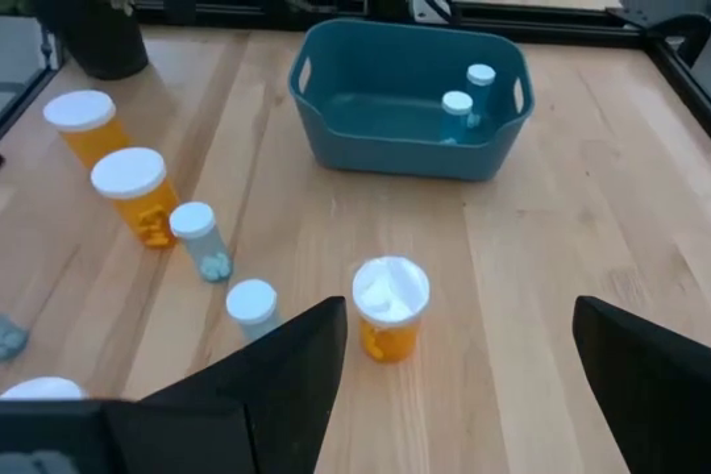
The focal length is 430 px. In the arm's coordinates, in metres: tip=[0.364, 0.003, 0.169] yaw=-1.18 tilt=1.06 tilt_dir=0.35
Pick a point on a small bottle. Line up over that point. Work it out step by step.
Small bottle: at (195, 229)
Going straight down, the gripper lands at: (416, 468)
Offset right in the picture: about -0.144 m
Offset up in the picture: about 0.121 m
Picture right, in the arm's axes = (cos(yaw), sin(yaw)) = (cos(-1.18), sin(-1.18)) = (0.381, -0.925)
Picture up, in the arm's axes = (-sin(yaw), cos(yaw)) = (0.925, 0.381)
Move = offset right * picture right + offset up * picture up = -0.144 * (0.381, -0.925) + 0.121 * (0.925, 0.381) = (0.057, 0.179) m
New position = tip + move = (0.364, 0.003) + (0.057, 0.179) = (0.421, 0.182) m
Length of the move = sqrt(0.057^2 + 0.179^2) = 0.188 m
Already lined up (within 0.02 m)? 0.188 >= 0.02, so no
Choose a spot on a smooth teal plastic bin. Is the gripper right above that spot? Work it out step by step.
Smooth teal plastic bin: at (379, 70)
Going straight down, the gripper lands at: (416, 468)
Offset right in the picture: about -0.041 m
Offset up in the picture: about 0.362 m
Picture right, in the arm's axes = (cos(yaw), sin(yaw)) = (cos(-1.18), sin(-1.18)) = (0.381, -0.925)
Picture up, in the arm's axes = (-sin(yaw), cos(yaw)) = (0.925, 0.381)
Move = offset right * picture right + offset up * picture up = -0.041 * (0.381, -0.925) + 0.362 * (0.925, 0.381) = (0.319, 0.176) m
New position = tip + move = (0.364, 0.003) + (0.319, 0.176) = (0.683, 0.179) m
Length of the move = sqrt(0.319^2 + 0.176^2) = 0.364 m
Lined up (within 0.02 m)? 0.364 >= 0.02, so no
